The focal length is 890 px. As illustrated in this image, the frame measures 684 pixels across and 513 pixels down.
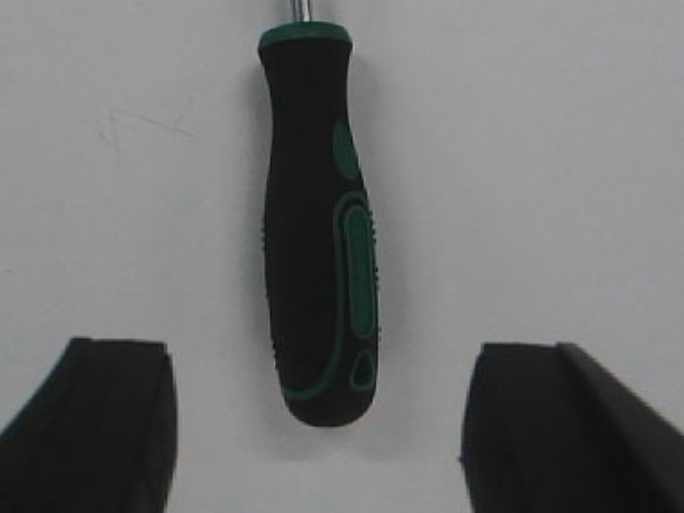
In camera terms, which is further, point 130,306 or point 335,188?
point 130,306

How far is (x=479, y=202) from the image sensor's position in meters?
0.26

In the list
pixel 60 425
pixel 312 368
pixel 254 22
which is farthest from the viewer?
pixel 254 22

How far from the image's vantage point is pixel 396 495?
0.27 meters

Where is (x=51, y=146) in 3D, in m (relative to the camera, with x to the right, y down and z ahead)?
(-0.085, -0.032, 0.258)

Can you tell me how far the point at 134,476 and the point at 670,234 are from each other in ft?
0.68

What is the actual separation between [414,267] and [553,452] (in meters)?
0.17

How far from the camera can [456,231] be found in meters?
0.26

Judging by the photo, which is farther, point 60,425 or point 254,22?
point 254,22

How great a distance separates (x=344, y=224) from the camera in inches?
9.24

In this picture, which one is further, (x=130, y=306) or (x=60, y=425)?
(x=130, y=306)

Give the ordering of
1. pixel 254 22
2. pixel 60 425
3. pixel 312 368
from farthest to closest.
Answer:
pixel 254 22 → pixel 312 368 → pixel 60 425

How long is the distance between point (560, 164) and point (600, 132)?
0.58 inches

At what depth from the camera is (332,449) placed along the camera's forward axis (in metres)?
0.26

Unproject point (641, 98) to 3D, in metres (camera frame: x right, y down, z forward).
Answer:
(0.086, -0.046, 0.255)

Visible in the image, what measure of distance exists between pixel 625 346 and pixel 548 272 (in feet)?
0.10

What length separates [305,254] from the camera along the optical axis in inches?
9.18

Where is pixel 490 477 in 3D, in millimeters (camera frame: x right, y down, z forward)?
(16, 24, 101)

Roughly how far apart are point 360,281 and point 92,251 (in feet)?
0.27

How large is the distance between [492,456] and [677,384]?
7.04 inches

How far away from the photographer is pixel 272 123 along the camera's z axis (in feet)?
0.84

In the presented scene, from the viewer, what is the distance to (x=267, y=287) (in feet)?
0.79

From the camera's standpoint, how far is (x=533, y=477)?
91 millimetres
